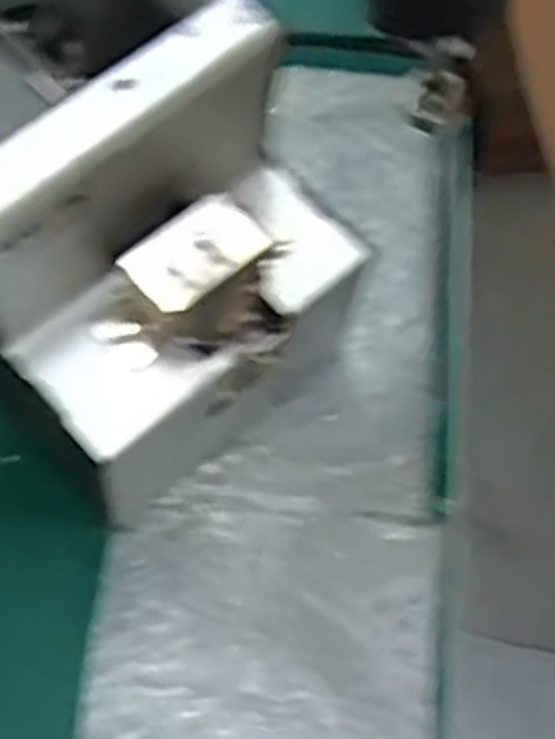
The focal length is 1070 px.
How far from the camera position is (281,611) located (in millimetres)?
401

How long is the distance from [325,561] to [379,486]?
38 millimetres

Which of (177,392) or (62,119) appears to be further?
(177,392)

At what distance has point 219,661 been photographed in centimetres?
38.8

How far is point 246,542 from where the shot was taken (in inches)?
16.30

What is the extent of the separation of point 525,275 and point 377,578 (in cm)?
71.9

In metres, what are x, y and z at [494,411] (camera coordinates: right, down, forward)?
(0.233, 0.046, 1.186)

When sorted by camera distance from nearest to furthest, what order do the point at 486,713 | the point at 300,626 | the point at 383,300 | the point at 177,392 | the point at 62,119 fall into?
the point at 62,119
the point at 177,392
the point at 300,626
the point at 383,300
the point at 486,713

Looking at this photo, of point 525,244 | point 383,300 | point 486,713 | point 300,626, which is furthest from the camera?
point 525,244

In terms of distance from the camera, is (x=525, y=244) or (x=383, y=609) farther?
(x=525, y=244)

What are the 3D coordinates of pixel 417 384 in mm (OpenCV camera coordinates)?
(57, 6, 448)

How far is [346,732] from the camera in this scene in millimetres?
382

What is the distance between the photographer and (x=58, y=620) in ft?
1.49

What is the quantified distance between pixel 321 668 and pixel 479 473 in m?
0.84

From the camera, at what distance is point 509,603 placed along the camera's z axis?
120.7cm

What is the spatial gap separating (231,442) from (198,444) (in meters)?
0.01

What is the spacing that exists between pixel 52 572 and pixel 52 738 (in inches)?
2.73

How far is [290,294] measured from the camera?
0.38 meters

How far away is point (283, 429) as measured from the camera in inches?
17.12

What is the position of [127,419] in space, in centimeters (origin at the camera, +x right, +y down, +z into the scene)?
(-5.0, 1.7, 35.4)

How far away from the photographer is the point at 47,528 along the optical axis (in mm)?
456

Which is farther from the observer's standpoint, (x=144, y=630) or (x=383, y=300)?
(x=383, y=300)

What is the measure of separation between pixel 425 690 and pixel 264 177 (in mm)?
196
